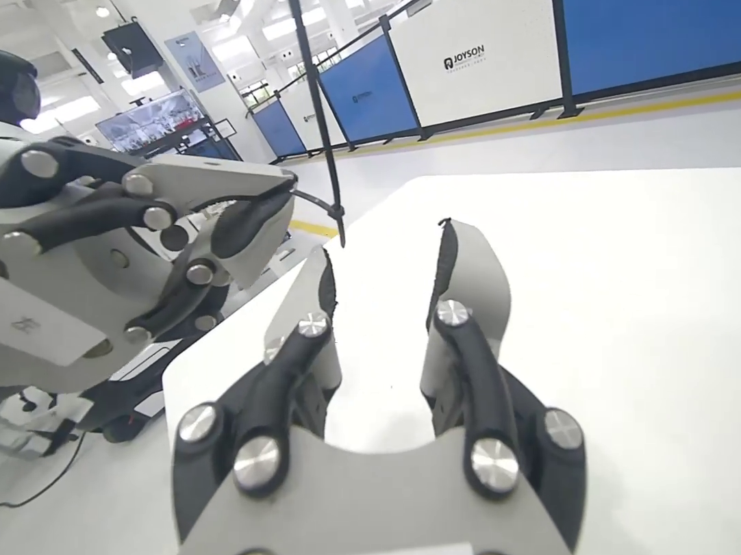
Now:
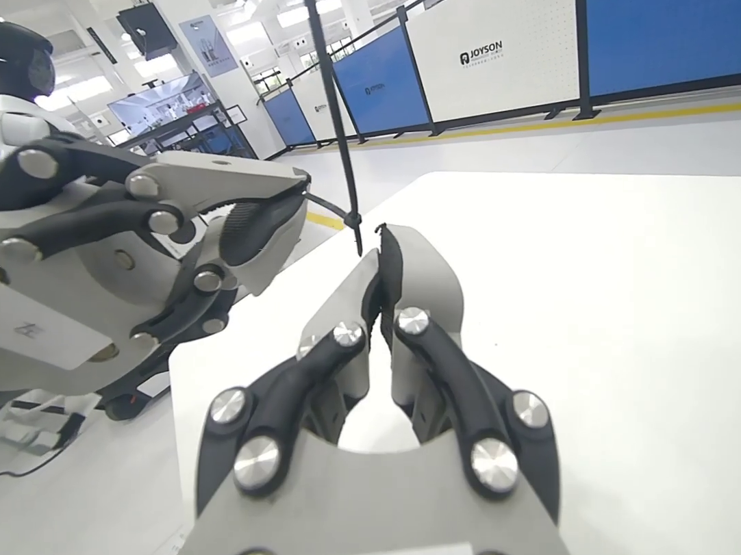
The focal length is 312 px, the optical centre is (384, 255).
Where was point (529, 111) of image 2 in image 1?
[514, 112]
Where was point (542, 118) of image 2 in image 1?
[527, 118]
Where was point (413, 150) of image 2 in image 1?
[403, 155]
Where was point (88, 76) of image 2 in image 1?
[74, 97]
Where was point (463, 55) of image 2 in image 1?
[447, 60]
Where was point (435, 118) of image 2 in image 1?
[423, 123]
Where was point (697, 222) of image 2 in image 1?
[675, 210]
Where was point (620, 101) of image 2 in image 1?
[602, 98]
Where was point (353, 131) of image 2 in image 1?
[342, 139]
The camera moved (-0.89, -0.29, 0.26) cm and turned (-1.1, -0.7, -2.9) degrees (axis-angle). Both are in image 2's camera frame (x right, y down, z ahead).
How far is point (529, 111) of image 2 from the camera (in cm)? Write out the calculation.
Same point in image 1: (514, 112)
Lens distortion: small
Corrected for the turn = (514, 112) rotated by (1.1, 0.7, 2.9) degrees = (527, 111)
Shift in x = 527 - 529 = -2 px, too small to triangulate
Estimated depth ~ 240.2 cm
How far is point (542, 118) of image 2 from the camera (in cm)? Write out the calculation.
Same point in image 1: (527, 118)
Lens distortion: small
Corrected for the turn = (527, 118) rotated by (1.1, 0.7, 2.9) degrees = (540, 118)
Shift in x = 540 - 542 = -2 px, too small to triangulate
Estimated depth ~ 231.2 cm
